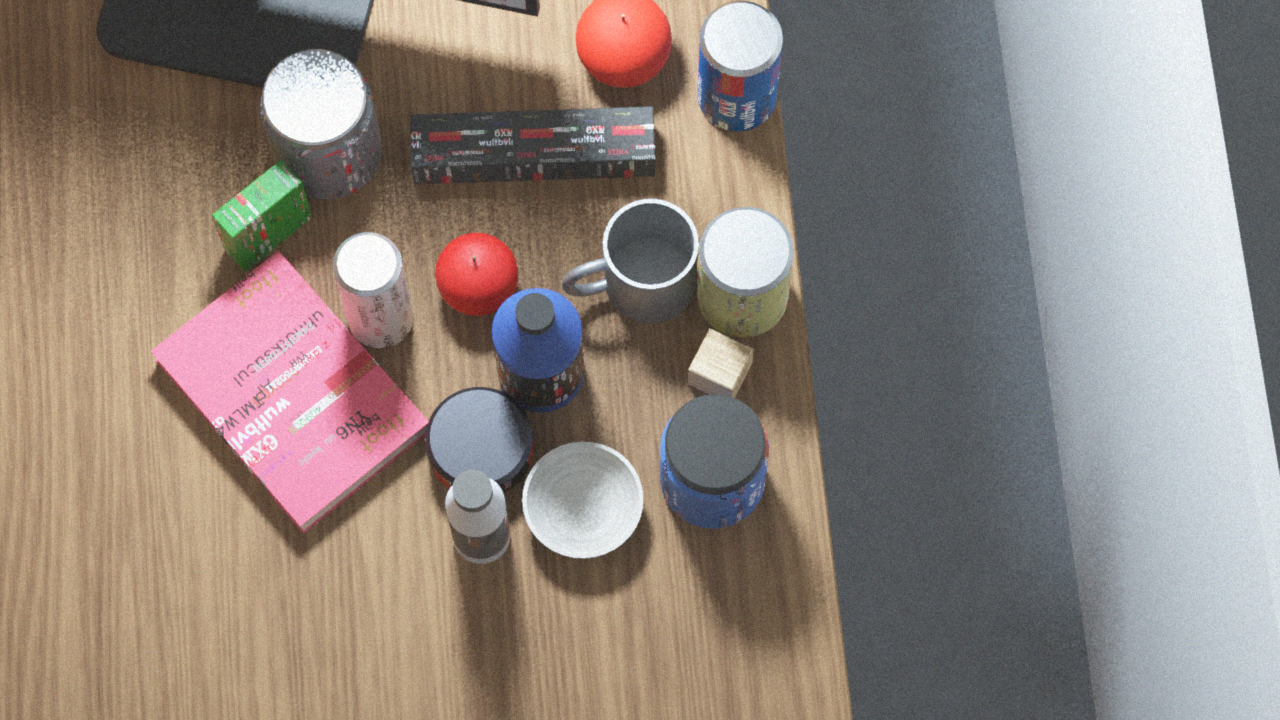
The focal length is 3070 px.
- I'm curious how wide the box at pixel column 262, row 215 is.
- 0.08 m
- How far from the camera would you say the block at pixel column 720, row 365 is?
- 2.44 m
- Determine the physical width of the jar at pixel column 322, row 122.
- 0.09 m
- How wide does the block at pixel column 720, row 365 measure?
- 0.04 m
